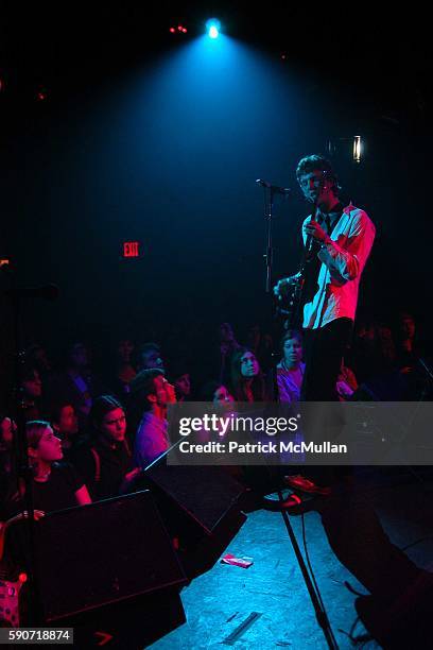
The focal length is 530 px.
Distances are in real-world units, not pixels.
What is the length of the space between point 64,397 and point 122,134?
442cm

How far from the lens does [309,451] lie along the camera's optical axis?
4809 mm

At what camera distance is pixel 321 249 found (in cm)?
518

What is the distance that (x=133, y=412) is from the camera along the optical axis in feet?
15.6

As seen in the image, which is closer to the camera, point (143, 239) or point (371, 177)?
point (371, 177)

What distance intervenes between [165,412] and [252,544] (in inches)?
65.7

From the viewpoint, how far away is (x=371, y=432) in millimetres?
5465

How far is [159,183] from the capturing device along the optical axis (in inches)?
322

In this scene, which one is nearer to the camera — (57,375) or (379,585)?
(379,585)

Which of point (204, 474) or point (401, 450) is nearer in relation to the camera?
point (204, 474)

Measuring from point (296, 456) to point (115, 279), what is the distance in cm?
458

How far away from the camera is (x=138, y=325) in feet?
26.6

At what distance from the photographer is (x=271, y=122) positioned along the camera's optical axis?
7379 millimetres

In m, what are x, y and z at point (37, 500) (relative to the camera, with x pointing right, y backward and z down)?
(-1.07, -3.19, 1.05)

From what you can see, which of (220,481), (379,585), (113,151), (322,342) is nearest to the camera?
(379,585)

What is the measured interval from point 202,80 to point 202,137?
30.5 inches

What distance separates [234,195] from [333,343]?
361cm

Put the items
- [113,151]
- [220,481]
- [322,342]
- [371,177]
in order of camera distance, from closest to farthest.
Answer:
1. [220,481]
2. [322,342]
3. [371,177]
4. [113,151]

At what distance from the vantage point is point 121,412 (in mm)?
3930

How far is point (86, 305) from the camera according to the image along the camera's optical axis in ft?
26.6

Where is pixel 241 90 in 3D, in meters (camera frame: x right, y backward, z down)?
(0.35, -7.52, -3.29)

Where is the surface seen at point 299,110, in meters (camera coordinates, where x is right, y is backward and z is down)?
(1.13, -7.22, -2.89)

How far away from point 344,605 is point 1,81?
5.99 meters
